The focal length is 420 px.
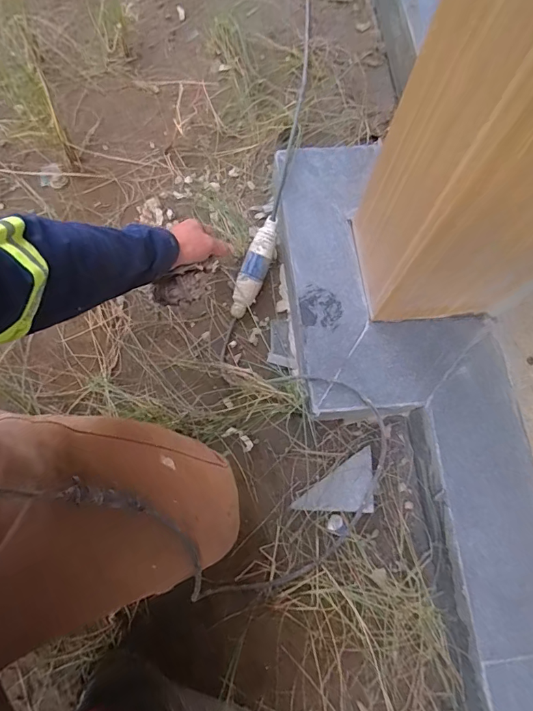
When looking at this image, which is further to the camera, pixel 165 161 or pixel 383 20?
pixel 383 20

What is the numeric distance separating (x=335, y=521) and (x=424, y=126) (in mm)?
584

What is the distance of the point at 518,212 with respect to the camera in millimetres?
462

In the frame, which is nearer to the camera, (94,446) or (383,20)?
(94,446)

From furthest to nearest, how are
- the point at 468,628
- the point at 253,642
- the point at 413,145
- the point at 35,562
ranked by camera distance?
1. the point at 253,642
2. the point at 468,628
3. the point at 413,145
4. the point at 35,562

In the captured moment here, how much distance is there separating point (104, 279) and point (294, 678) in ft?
2.071

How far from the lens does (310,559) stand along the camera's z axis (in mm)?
681

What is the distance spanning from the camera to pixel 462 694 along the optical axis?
0.598 m

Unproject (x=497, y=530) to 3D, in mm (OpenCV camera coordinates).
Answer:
(342, 260, 623)

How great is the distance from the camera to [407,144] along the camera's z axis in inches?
21.21

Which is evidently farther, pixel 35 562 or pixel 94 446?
pixel 94 446

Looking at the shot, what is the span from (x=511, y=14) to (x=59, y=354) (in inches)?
30.62

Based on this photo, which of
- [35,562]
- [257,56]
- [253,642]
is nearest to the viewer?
[35,562]

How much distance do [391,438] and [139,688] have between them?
0.526 meters

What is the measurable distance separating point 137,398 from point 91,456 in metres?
0.271

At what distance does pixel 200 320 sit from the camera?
811mm

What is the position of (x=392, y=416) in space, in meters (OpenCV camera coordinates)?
(0.229, 0.110, 0.764)

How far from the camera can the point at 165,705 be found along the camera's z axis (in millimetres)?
526

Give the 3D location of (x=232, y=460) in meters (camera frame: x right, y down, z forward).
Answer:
(-0.060, 0.186, 0.745)

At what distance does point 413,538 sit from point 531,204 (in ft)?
1.737

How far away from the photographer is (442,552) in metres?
0.650

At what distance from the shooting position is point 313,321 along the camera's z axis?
704mm

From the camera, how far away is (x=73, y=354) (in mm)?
784
